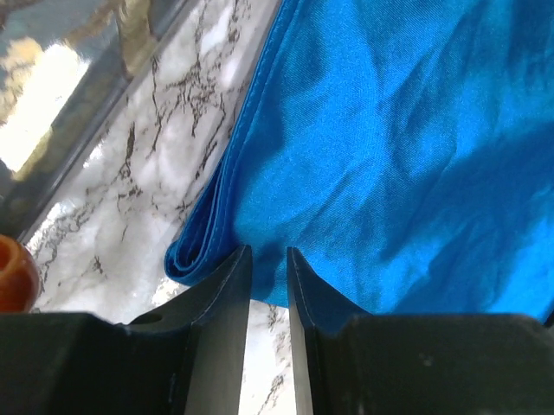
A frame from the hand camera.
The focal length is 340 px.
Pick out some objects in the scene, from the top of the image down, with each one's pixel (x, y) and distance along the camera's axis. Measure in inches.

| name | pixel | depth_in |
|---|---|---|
| clear plastic container | [67, 67] | 4.2 |
| blue cloth | [405, 148] | 6.1 |
| orange round object | [19, 274] | 3.2 |

